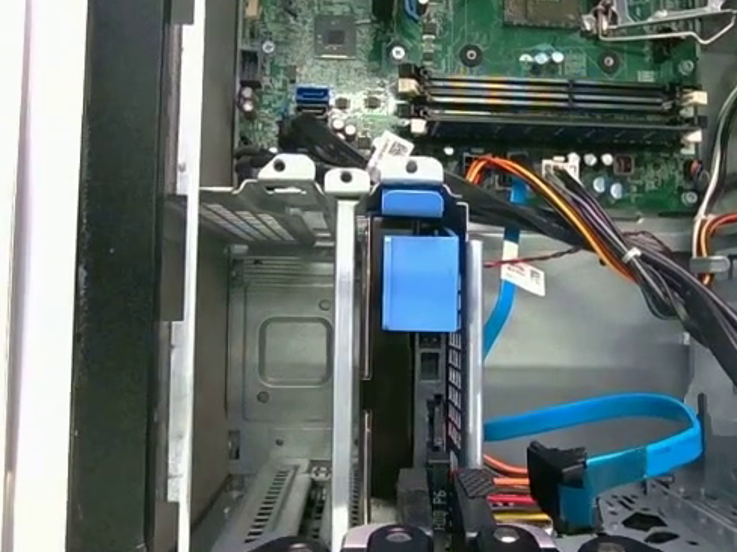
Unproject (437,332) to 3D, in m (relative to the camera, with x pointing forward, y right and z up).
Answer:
(0.168, 0.020, -0.016)

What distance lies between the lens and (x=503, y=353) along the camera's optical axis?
0.321 meters

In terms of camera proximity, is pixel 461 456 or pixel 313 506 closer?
pixel 461 456

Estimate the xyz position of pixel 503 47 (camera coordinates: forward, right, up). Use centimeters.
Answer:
(31.0, 7.1, 12.1)

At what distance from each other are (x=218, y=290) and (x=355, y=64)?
0.135 metres

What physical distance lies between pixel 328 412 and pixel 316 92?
0.539 ft

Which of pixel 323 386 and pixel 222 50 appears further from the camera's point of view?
pixel 323 386

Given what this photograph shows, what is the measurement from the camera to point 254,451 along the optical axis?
311 millimetres

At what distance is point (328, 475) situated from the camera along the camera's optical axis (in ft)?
0.961

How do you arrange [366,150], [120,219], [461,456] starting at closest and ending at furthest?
1. [120,219]
2. [461,456]
3. [366,150]

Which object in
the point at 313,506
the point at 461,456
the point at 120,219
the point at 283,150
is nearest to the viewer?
the point at 120,219

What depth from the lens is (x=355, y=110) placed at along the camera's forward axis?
12.08 inches

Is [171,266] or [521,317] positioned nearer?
[171,266]

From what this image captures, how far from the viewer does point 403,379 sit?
0.168m

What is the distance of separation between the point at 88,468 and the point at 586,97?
27.6 cm

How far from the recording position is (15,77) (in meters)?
0.324

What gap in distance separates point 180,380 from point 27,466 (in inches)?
8.58

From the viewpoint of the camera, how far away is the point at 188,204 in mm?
153

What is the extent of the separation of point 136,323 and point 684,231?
285 mm

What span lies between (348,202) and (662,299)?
15.7 centimetres

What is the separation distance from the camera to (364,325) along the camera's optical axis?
16.9 centimetres

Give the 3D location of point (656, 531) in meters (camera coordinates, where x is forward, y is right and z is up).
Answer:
(0.258, 0.128, -0.114)

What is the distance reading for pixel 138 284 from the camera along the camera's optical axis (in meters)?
0.146
